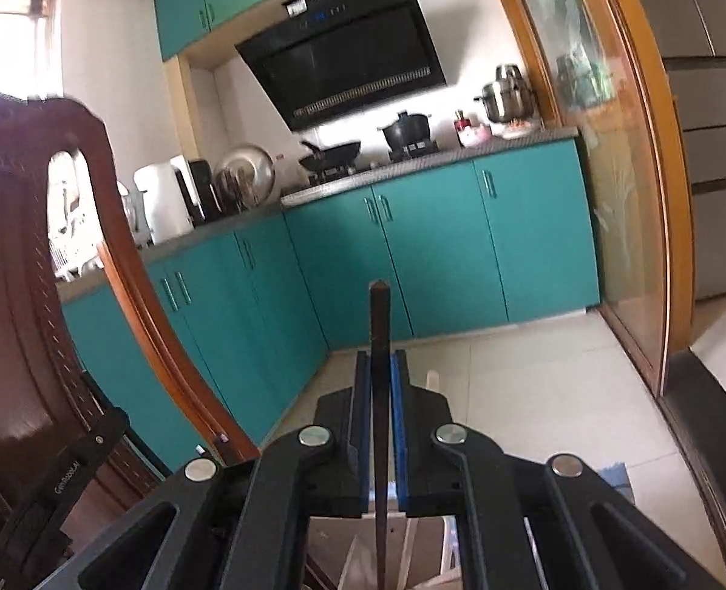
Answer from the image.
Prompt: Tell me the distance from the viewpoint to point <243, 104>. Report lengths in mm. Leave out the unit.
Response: 1925

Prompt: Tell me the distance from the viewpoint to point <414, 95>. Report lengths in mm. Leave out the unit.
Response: 1693

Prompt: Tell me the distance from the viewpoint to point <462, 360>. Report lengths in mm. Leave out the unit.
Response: 1442

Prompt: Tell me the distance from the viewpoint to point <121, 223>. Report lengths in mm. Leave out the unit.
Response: 330

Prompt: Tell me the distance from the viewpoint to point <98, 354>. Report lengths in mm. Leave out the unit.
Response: 696

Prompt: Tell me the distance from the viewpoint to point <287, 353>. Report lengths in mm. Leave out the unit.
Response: 1450

